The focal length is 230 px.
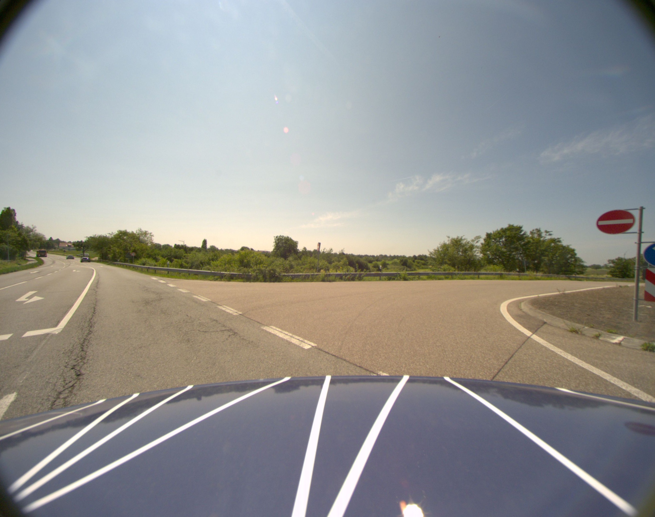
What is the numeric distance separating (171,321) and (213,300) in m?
2.96

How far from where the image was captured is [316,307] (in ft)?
26.2

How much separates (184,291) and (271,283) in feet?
16.1

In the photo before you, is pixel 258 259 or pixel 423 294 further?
pixel 258 259

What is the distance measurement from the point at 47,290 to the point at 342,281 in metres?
16.5

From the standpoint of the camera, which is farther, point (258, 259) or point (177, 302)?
point (258, 259)

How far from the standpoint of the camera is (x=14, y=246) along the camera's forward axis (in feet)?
159

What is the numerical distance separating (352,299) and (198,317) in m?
5.55

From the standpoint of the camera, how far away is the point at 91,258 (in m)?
70.3

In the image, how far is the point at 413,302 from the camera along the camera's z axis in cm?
877

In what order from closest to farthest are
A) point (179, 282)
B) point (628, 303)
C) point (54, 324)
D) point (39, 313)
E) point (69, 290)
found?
1. point (54, 324)
2. point (39, 313)
3. point (628, 303)
4. point (69, 290)
5. point (179, 282)

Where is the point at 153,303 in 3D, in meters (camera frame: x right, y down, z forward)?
(-6.57, 1.58, 8.61)

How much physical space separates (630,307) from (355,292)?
9.38 m

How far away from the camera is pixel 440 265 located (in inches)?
1148

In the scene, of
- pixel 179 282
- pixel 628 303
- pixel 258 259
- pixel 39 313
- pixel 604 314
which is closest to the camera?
pixel 604 314

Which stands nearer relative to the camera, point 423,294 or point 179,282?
point 423,294

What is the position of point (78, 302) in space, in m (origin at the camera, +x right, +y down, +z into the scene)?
(-9.55, 1.59, 8.79)

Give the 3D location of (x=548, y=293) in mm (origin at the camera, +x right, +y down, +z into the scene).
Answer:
(11549, 1684, 12101)

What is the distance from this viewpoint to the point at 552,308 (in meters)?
7.28

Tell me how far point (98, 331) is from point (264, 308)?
13.0 ft

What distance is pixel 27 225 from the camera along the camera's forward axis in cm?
6563

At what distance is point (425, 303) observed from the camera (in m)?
8.66

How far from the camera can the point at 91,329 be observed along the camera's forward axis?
552 cm
